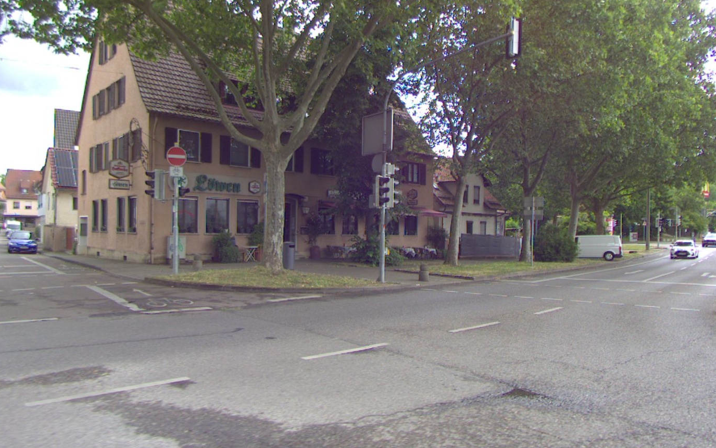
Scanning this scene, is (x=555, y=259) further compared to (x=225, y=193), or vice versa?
(x=555, y=259)

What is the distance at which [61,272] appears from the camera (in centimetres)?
1647

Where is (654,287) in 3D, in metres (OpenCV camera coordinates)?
(8.61, 1.79, 15.43)

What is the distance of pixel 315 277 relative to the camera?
14780mm

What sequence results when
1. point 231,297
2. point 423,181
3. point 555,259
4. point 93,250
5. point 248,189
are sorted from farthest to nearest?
1. point 423,181
2. point 555,259
3. point 93,250
4. point 248,189
5. point 231,297

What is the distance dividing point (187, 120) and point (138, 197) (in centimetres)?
400

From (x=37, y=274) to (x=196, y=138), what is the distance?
987 cm

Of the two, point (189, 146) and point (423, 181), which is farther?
point (423, 181)

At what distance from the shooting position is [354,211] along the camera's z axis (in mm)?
26966

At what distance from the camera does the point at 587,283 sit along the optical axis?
54.5 feet

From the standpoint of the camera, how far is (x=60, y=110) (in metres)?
45.3

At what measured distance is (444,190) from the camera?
37185 millimetres

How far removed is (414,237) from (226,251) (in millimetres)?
14504

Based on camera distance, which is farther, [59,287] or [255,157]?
[255,157]

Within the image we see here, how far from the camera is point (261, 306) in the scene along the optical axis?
10456 millimetres

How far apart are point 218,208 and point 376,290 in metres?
18.4

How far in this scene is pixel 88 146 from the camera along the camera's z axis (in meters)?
28.3

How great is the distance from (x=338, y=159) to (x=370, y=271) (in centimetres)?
752

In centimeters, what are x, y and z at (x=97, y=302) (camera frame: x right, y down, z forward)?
(-553, 160, 1053)

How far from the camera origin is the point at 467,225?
39.6 m

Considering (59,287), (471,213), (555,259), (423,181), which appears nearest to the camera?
(59,287)

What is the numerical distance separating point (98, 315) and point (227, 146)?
16528 mm

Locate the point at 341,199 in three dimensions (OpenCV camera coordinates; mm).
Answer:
(-858, -1157, 24883)
